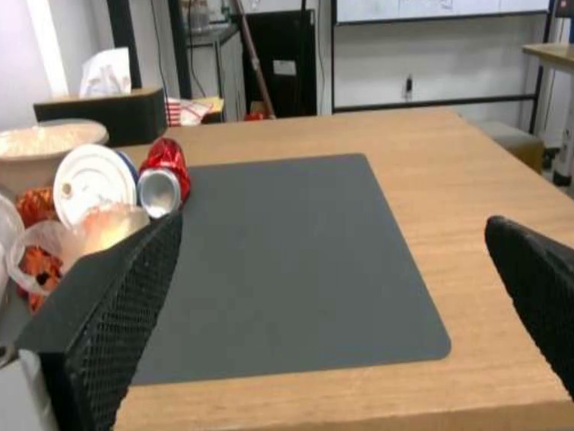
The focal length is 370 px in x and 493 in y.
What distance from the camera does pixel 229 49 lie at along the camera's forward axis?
2.27 meters

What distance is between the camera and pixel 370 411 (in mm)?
239

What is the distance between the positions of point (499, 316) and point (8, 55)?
925 mm

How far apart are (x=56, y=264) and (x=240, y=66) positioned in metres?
2.49

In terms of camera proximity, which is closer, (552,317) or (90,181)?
(552,317)

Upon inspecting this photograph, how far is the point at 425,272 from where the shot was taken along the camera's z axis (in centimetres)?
34.5

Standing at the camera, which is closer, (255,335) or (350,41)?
(255,335)

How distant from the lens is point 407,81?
288.9 centimetres

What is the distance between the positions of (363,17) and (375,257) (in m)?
2.35

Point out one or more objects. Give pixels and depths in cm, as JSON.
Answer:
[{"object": "dark grey mat", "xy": [292, 266], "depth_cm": 37.4}]

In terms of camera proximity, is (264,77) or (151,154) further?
(264,77)

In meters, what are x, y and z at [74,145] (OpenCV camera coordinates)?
(-0.336, -0.083, 0.595)

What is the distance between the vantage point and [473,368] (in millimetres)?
255

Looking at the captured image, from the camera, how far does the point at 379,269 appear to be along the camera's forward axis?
0.35 meters

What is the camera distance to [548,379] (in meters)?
0.24

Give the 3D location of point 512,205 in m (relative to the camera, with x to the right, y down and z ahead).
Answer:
(0.270, -0.008, 0.427)

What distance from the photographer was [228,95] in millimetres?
2282

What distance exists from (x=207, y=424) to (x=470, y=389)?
0.17 m
